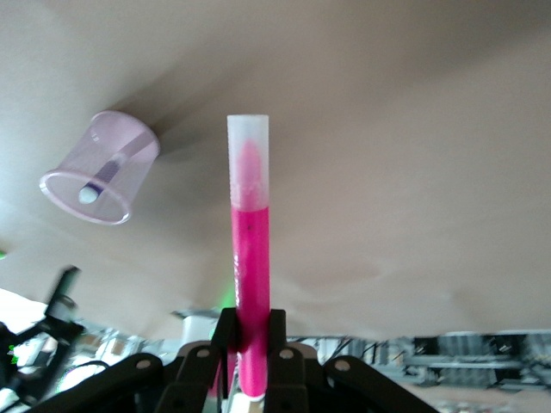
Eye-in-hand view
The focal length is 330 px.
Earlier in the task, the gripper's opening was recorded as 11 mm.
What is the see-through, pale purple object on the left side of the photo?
It is a translucent plastic cup.
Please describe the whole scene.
A black gripper holds a bright pink pen with a frosted cap above a plain, pale surface. To the left is a translucent pale purple cup with a dark purple pen-like item in it. Cluttered equipment is visible in the background along the bottom edge.
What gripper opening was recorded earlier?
11 mm
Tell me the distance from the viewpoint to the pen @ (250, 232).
13.1cm
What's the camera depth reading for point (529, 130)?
30.1cm
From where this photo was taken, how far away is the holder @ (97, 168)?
33.0cm
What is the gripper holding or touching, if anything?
The gripper is holding a bright pink pen or marker with a clear, frosted cap.
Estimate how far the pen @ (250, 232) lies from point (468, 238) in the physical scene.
42.2cm
